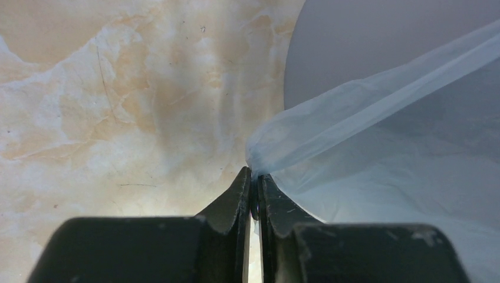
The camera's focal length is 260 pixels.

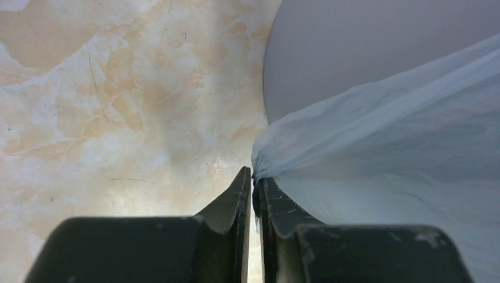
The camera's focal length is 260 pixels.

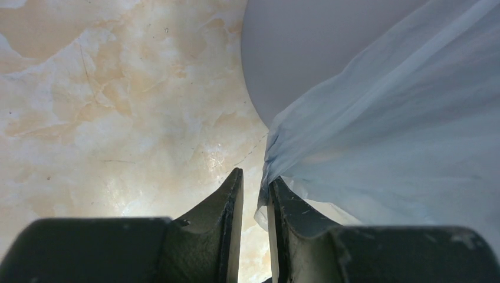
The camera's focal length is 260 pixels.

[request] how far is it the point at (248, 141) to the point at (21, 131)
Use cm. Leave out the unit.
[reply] 14.7
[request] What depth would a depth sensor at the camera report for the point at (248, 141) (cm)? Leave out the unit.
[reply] 22.0
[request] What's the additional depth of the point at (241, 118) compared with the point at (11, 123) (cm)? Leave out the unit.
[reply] 7.7
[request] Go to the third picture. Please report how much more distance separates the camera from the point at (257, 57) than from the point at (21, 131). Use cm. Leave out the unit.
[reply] 6.4
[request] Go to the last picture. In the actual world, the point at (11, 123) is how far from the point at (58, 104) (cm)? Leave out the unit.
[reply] 2.3
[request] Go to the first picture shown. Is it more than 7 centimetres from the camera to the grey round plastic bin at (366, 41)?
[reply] Yes
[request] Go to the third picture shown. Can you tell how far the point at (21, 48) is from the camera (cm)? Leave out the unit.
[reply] 13.1
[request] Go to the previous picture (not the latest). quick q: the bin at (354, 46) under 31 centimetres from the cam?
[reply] Yes
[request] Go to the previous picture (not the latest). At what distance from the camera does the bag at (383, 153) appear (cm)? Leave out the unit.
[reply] 18.3
